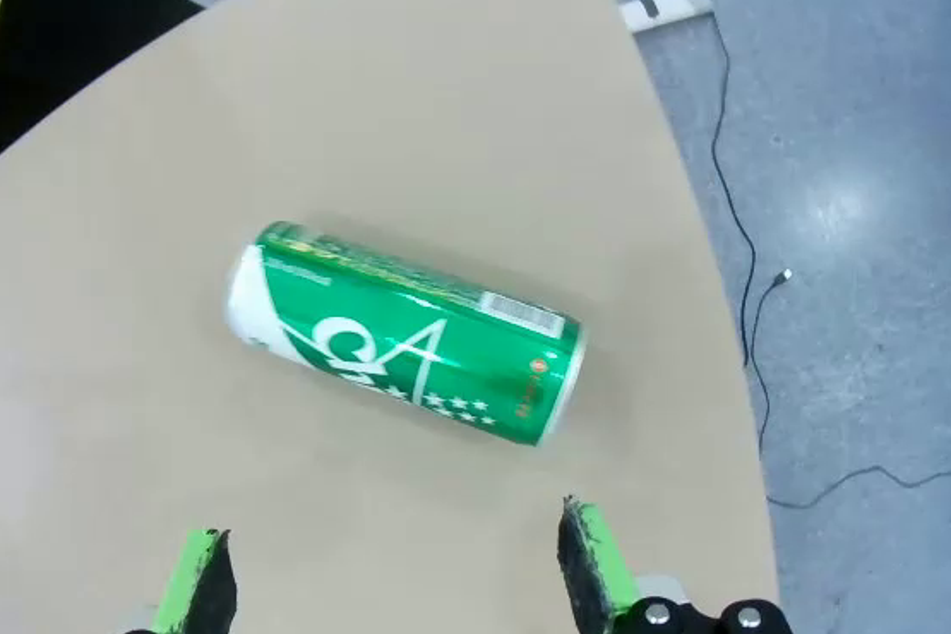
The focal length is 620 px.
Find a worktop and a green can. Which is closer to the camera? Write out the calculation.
Worktop: pixel (83, 456), depth ≈ 32.8 cm
Green can: pixel (406, 357), depth ≈ 21.5 cm
Comparison: 21.5 < 32.8
Answer: green can
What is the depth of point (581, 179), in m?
0.247
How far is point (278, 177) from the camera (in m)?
0.274
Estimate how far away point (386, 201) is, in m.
0.266
